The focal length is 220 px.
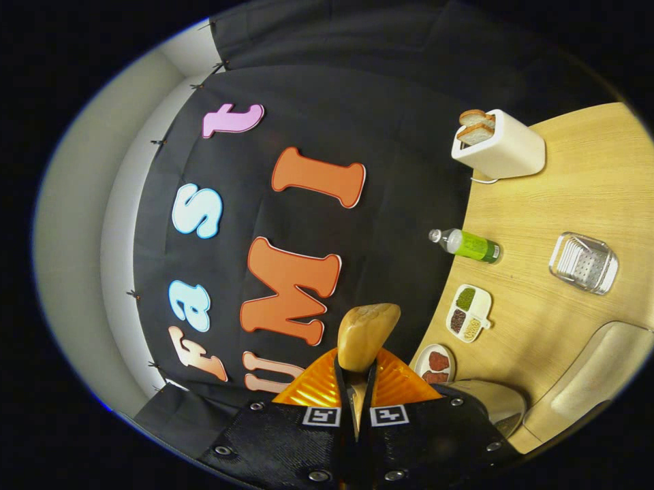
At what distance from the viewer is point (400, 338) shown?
691 millimetres

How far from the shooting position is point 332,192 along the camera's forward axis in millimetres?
651

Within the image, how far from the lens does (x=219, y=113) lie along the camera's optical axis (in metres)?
0.643

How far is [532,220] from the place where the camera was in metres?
0.335

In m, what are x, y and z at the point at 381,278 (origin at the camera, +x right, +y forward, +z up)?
(0.174, 0.671, -0.120)

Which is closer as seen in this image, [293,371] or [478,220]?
[478,220]

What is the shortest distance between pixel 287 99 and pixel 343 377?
88.5 cm

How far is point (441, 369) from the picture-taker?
1.615 ft

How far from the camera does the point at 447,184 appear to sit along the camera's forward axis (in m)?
0.633

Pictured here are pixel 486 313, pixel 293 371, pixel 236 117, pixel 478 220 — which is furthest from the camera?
pixel 293 371

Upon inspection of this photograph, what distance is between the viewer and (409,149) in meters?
0.625

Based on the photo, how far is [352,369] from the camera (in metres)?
0.102

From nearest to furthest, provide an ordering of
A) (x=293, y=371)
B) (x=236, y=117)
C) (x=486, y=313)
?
(x=486, y=313) → (x=236, y=117) → (x=293, y=371)

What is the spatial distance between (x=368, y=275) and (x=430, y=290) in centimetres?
23.7

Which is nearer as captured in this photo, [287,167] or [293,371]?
[287,167]

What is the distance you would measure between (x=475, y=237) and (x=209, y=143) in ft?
3.019

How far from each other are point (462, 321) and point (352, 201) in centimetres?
53.2

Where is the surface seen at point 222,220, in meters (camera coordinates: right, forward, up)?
(-0.352, 0.666, 0.092)

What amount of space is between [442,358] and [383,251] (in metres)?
0.440

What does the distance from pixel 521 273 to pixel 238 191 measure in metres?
0.842

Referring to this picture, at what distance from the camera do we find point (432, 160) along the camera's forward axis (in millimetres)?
625

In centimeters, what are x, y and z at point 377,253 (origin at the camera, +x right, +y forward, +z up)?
(15.6, 66.4, -3.0)

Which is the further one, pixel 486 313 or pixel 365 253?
pixel 365 253
